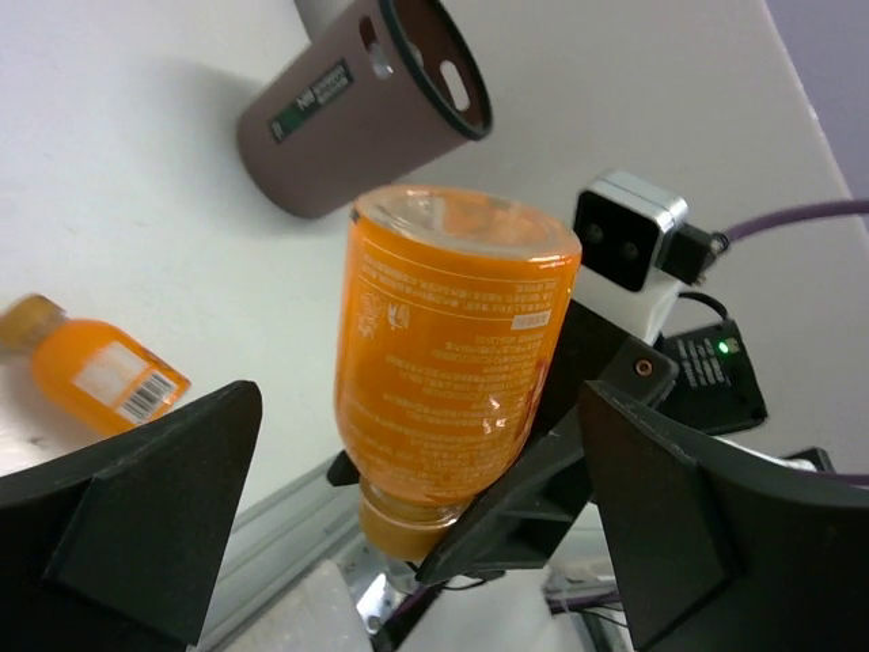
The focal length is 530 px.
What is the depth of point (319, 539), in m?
0.510
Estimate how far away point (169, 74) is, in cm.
54.8
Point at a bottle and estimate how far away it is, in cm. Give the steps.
Position in the image: (88, 366)
Endpoints: (57, 404), (113, 326)
Span in pixels = √((113 − 57)² + (404 − 326)²) = 96 px
Real span ≈ 5.9 cm
Depth = focal length × real span / span in pixels = 530 × 5.9 / 96 = 32.6 cm
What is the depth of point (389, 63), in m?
0.488
